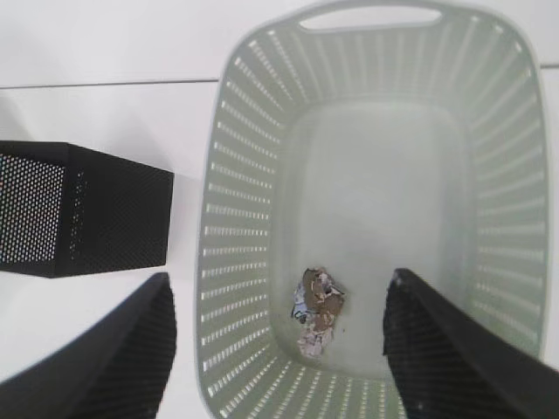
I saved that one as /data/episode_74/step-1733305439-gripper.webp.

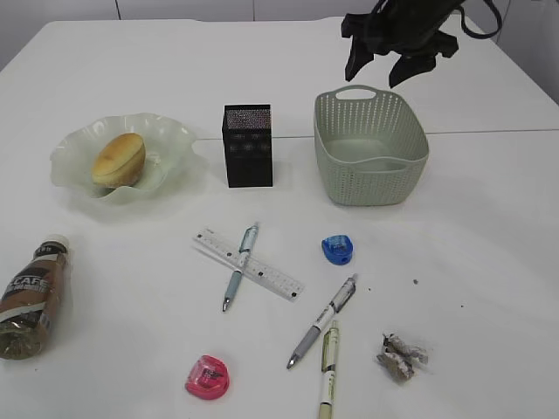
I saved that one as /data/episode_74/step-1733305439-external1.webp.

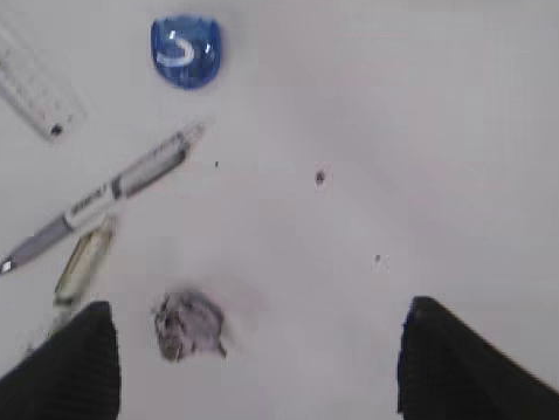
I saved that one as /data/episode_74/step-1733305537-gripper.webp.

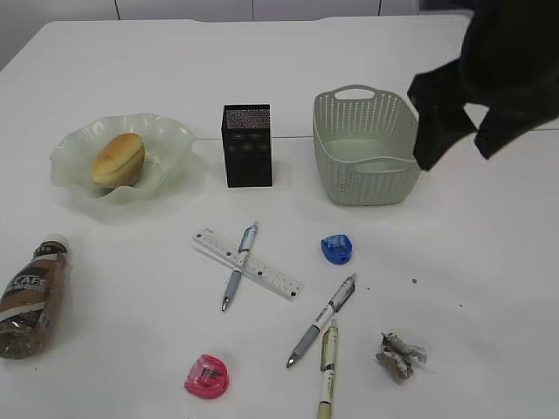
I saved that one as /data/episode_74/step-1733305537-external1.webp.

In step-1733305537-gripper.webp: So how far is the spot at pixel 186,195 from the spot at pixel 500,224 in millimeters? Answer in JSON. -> {"result_mm": 180}
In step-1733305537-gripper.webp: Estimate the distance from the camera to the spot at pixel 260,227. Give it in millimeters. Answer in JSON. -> {"result_mm": 335}
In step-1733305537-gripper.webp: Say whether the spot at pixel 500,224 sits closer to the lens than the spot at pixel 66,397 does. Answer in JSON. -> {"result": false}
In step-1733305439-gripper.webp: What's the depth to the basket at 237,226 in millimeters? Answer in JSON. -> {"result_mm": 254}
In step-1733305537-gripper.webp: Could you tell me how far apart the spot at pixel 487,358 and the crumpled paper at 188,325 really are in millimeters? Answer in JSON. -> {"result_mm": 239}
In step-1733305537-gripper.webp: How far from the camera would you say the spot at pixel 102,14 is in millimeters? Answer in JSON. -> {"result_mm": 322}
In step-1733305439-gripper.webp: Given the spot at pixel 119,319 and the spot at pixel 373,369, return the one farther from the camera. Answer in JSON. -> {"result": "spot at pixel 373,369"}
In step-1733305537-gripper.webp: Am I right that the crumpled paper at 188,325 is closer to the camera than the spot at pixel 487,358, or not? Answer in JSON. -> {"result": false}
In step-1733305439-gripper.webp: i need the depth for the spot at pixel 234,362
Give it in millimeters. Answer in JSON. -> {"result_mm": 239}
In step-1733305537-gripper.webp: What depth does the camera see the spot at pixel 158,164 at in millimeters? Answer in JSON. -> {"result_mm": 324}
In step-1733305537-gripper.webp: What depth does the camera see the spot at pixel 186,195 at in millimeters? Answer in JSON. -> {"result_mm": 334}
